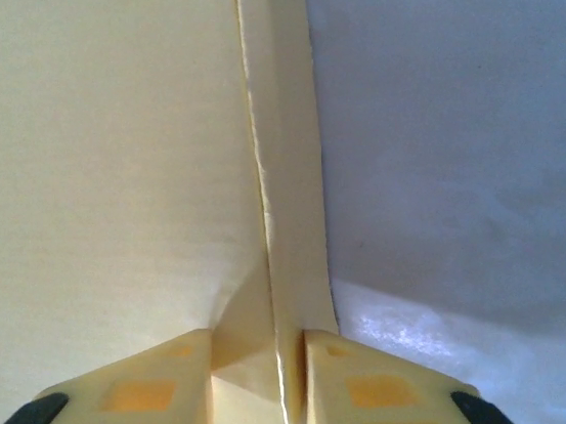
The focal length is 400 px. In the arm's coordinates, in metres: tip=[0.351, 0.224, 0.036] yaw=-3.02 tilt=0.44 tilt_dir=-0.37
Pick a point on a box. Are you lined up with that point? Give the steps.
Box: at (82, 133)
Going straight down, the gripper lands at: (258, 351)
Gap right in the image ~ -0.056 m
Gap up in the image ~ 0.047 m
Image right, in the arm's axes = (cos(yaw), sin(yaw)) = (cos(-3.02), sin(-3.02)) = (-0.993, -0.121)
Image up, in the arm's axes = (-sin(yaw), cos(yaw)) = (0.121, -0.993)
Move = gap right * image right + gap up * image up = -0.056 * (-0.993, -0.121) + 0.047 * (0.121, -0.993) = (0.061, -0.040) m
New position = tip + move = (0.351, 0.224) + (0.061, -0.040) = (0.412, 0.184) m
Distance to move = sqrt(0.061**2 + (-0.040)**2) = 0.073 m
Lined up (within 0.02 m)? 0.073 >= 0.02, so no
